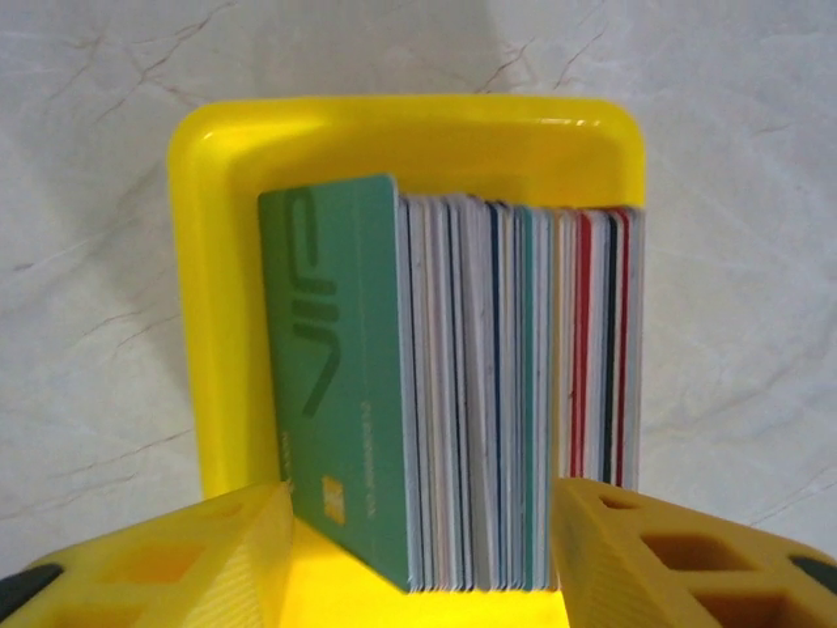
(1) What vertical jog, in the gripper's own frame, puts the fingertips in line with the credit cards at (510, 393)? No need to be exact. Spell it out.
Solution: Up: fourteen millimetres
(2) gripper axis vs the yellow tray at (392, 131): inside 40 millimetres?
Solution: No
(3) Does the credit cards at (510, 393) lie left or right of the jaws?
Solution: Right
(4) How far to go forward till I'm level with the yellow tray at (392, 131)? No need to be exact. Spell it out.
Solution: Forty millimetres
